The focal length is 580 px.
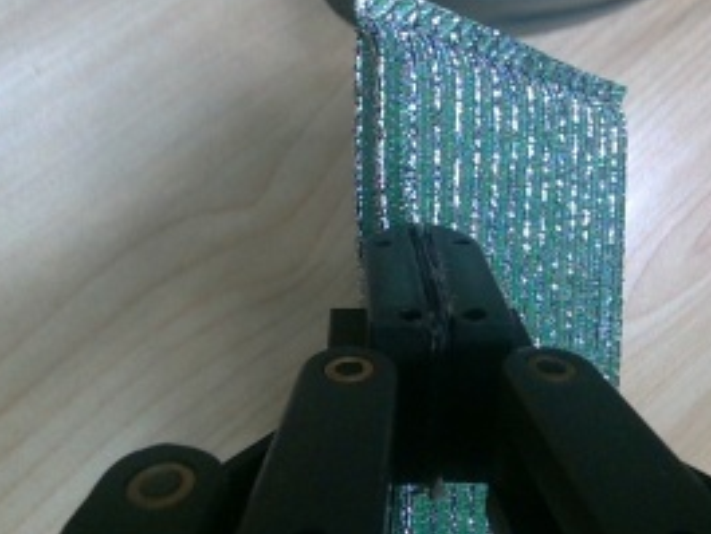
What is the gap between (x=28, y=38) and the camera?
0.561 feet

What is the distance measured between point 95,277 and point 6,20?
0.080 m

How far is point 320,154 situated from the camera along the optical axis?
191 millimetres

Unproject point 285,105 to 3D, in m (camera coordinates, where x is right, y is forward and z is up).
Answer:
(-0.023, 0.188, 0.052)

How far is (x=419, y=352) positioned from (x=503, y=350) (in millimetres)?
12

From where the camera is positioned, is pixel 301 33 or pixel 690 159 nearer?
pixel 301 33

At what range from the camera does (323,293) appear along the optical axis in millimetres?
192

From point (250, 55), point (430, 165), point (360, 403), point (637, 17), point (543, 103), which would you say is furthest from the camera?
point (637, 17)

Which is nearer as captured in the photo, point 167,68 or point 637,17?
point 167,68

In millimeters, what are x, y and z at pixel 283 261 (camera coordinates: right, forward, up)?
(-23, 189, 2)

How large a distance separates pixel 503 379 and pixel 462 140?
82 millimetres

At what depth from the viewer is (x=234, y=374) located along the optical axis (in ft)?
0.612

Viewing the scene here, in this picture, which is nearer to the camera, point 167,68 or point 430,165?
point 430,165

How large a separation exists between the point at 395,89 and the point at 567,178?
0.069m

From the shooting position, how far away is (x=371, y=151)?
0.126 m

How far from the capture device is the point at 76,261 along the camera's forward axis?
17.6 cm

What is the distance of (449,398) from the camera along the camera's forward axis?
0.271 feet

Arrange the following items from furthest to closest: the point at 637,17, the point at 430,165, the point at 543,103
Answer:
the point at 637,17 > the point at 543,103 > the point at 430,165

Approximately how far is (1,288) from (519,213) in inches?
5.97

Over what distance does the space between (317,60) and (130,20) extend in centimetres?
5.9

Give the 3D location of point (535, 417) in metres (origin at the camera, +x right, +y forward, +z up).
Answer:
(0.020, 0.065, -0.017)

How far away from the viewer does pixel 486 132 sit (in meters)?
0.149

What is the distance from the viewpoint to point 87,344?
0.581 feet
